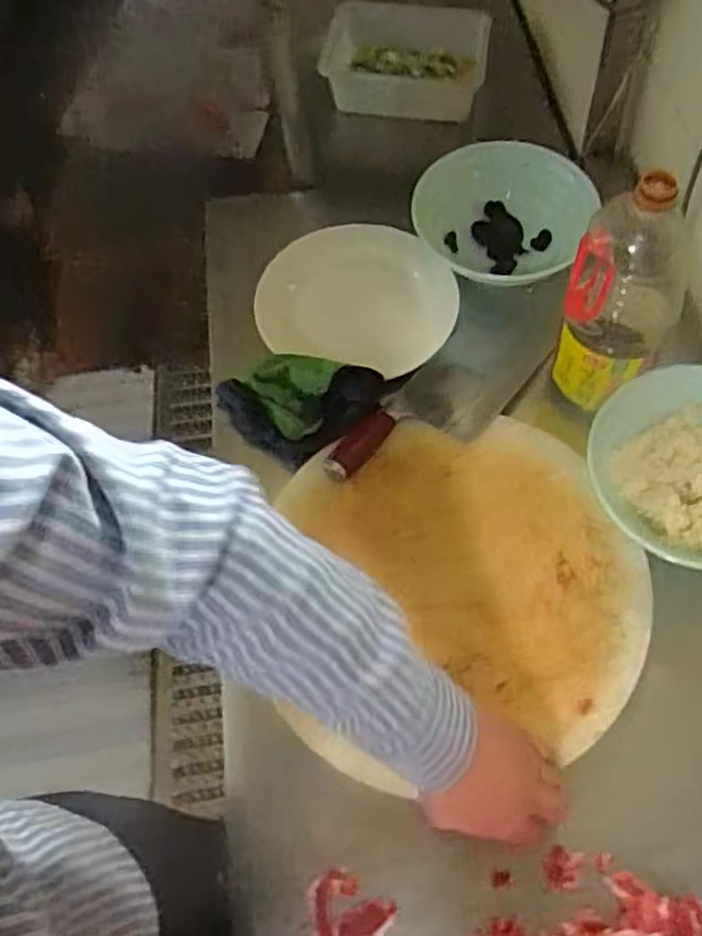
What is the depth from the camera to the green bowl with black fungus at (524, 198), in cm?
93.1
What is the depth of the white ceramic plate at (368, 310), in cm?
89.6
